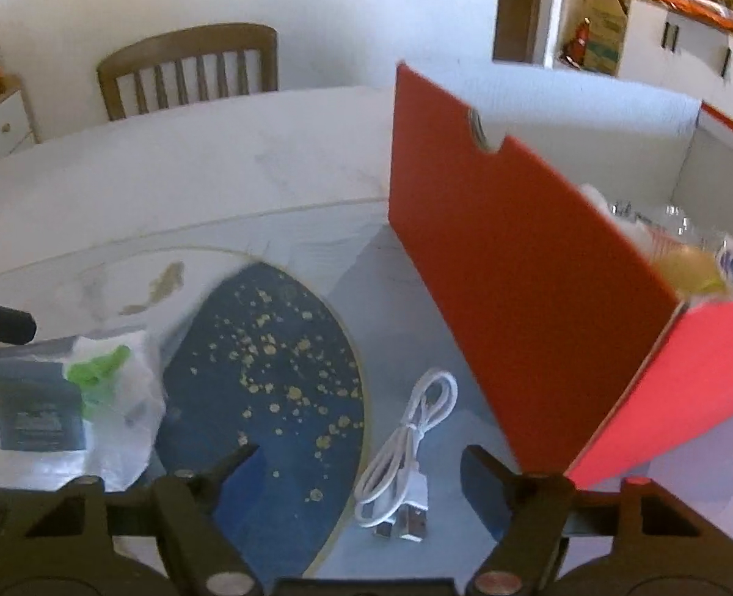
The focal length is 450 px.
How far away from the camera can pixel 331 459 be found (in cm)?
17.4

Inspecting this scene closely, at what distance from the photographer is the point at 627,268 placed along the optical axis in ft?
0.33

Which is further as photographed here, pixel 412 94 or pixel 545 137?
pixel 545 137

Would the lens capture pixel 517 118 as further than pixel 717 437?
Yes

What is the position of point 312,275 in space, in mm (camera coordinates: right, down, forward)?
(-31, -13, 259)

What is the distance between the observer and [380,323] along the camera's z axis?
232mm

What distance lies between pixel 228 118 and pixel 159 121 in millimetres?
94

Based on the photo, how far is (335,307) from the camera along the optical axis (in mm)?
240

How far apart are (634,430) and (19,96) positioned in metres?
1.36

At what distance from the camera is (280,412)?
0.19 metres

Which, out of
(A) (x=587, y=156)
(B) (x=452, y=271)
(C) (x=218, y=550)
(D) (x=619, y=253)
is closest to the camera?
(C) (x=218, y=550)

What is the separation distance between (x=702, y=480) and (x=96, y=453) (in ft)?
0.86

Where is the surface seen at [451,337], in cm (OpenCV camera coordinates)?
(4.3, 1.9, 22.5)

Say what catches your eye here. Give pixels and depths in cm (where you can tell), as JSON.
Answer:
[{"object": "round blue-and-gold inlay", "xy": [266, 370], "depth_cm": 20.8}, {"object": "red box", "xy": [510, 296], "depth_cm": 16.3}, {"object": "wooden chair", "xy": [187, 64], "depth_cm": 98.2}, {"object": "coiled white USB cable", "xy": [407, 437]}]

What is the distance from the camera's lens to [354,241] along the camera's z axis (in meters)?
0.28

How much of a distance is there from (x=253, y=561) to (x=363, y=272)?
0.17 metres

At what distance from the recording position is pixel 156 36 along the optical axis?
0.89 meters

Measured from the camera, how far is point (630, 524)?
0.06m
